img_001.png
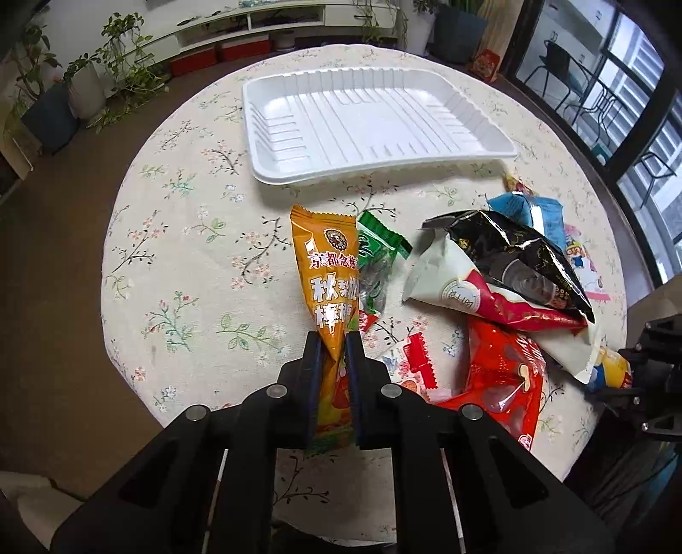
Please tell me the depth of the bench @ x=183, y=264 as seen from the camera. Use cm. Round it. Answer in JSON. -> {"value_cm": 17}
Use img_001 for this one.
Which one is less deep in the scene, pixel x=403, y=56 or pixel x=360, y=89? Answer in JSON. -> {"value": "pixel x=360, y=89"}
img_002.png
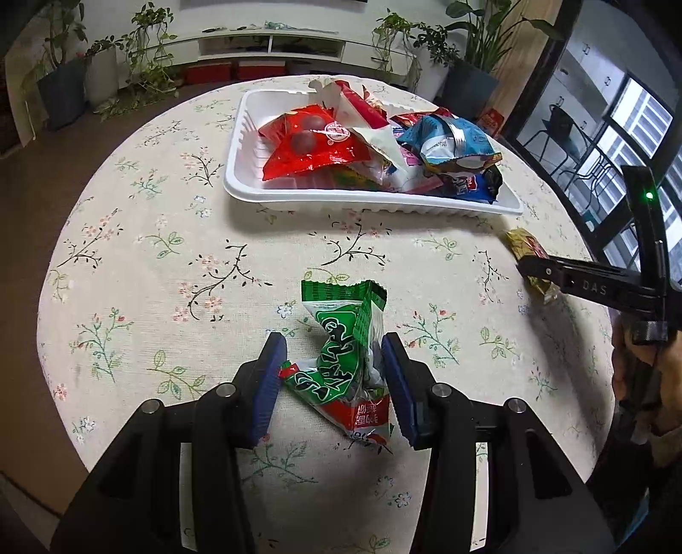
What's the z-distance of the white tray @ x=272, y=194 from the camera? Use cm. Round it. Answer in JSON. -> {"value_cm": 14}
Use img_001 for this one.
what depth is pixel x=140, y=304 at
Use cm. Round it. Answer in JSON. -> {"value_cm": 16}
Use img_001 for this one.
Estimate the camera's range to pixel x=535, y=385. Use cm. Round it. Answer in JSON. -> {"value_cm": 10}
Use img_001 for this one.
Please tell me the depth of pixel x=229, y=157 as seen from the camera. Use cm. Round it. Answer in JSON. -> {"value_cm": 22}
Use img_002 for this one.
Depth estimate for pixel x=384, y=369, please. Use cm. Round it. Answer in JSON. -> {"value_cm": 11}
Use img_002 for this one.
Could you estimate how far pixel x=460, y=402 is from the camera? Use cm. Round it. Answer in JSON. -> {"value_cm": 7}
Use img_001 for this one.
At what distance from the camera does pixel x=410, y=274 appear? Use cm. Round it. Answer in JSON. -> {"value_cm": 17}
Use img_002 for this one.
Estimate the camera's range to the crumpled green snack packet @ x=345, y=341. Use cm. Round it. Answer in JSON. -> {"value_cm": 11}
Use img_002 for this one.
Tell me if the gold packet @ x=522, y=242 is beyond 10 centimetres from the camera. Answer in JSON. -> {"value": true}
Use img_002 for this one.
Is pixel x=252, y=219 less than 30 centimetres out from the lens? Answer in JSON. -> {"value": true}
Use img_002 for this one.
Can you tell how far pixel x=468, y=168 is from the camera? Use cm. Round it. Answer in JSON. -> {"value_cm": 18}
